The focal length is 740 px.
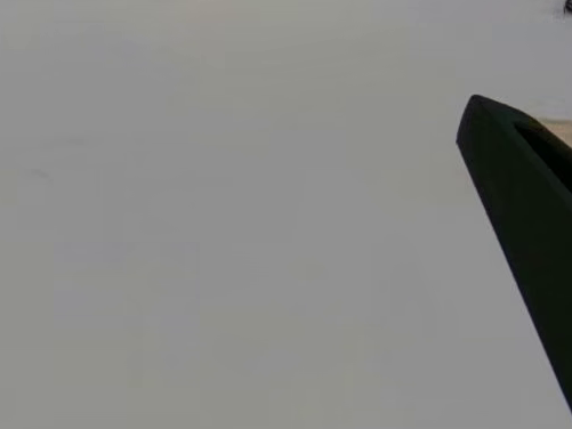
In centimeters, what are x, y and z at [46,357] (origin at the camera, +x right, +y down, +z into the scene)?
(-9.9, 6.0, 29.7)

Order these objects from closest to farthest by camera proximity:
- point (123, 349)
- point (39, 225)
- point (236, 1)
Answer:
point (123, 349) < point (39, 225) < point (236, 1)

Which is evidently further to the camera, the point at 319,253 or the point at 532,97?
the point at 532,97

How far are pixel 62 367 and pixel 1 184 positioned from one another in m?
0.110

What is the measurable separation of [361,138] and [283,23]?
4.45 inches

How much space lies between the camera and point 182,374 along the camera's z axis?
0.303 meters

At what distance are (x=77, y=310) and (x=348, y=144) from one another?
0.173m

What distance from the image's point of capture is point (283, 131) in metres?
0.407

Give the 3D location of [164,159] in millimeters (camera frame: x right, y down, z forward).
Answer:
(-64, -29, 382)

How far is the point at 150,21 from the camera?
46.1 centimetres

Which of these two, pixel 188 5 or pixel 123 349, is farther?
pixel 188 5

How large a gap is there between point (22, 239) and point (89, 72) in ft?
0.423

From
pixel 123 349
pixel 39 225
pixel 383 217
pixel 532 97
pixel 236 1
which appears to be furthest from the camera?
pixel 236 1

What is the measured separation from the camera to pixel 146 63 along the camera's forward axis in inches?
17.05

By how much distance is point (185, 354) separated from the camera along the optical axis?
30.9 cm

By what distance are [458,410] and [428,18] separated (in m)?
0.274

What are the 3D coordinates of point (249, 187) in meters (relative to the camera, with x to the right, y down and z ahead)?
(-0.020, -0.014, 0.376)

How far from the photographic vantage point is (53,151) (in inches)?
14.75

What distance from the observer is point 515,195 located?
0.113 metres

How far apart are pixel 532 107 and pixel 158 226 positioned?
229mm

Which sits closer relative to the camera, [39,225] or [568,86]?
[39,225]

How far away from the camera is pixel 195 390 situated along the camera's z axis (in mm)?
299

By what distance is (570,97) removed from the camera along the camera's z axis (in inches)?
17.97
